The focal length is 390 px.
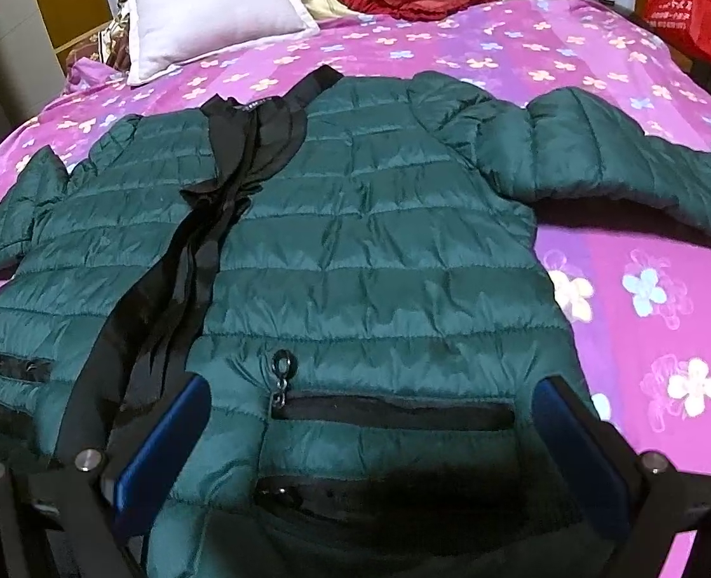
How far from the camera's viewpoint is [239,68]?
0.570 metres

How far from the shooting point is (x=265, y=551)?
125 millimetres

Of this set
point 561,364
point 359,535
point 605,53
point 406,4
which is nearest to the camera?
point 359,535

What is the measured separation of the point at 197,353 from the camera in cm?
19.1

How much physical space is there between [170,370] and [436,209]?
0.612 feet

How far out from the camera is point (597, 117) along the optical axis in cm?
23.4

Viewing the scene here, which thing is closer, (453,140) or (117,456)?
(117,456)

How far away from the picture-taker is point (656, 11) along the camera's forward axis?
685mm

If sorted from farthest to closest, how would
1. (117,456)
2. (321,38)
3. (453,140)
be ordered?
(321,38) → (453,140) → (117,456)

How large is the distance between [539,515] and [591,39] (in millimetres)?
767

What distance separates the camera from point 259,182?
292mm

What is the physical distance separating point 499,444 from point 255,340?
128 millimetres

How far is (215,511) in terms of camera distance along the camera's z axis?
13.8cm

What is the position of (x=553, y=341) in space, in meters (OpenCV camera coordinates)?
(0.097, 0.027, 0.173)

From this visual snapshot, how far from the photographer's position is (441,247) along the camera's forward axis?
22.3cm

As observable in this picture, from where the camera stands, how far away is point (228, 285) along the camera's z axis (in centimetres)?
22.2

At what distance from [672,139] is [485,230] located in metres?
0.333

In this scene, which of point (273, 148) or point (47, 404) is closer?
point (47, 404)

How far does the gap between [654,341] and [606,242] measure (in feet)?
0.278

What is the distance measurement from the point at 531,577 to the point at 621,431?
0.099 meters

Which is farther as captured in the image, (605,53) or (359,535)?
(605,53)

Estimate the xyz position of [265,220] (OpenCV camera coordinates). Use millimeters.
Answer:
(-62, -47, 260)

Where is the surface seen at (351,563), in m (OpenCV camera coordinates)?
(-0.002, 0.105, 0.121)
